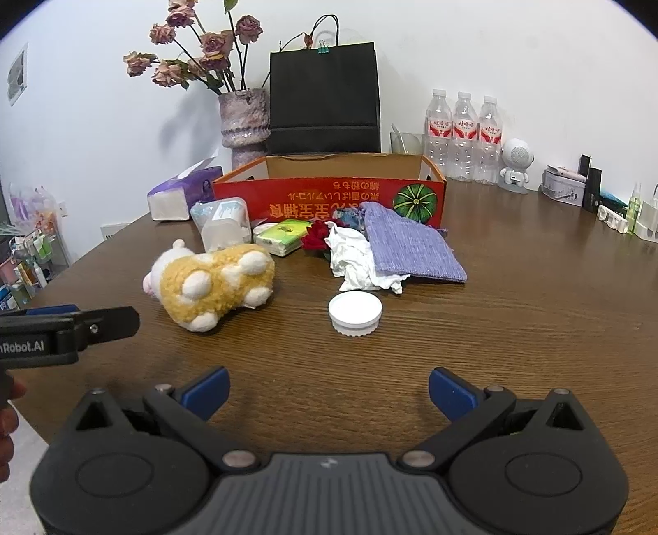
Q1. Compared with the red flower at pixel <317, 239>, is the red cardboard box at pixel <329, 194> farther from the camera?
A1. Yep.

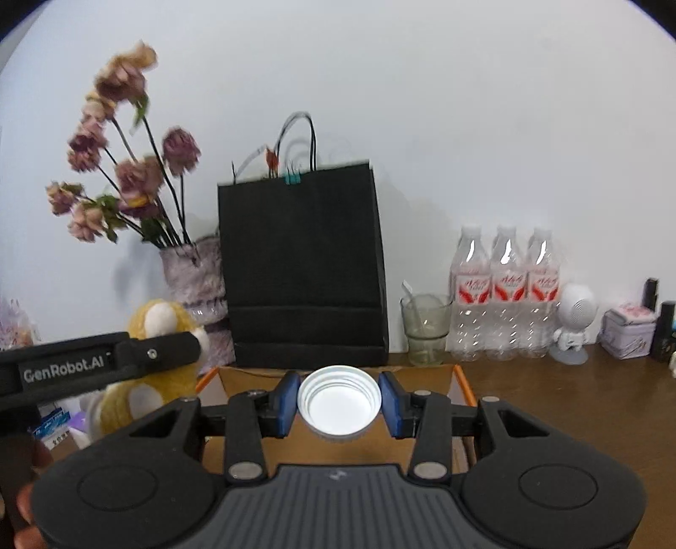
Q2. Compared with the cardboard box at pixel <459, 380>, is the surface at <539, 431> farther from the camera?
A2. Nope.

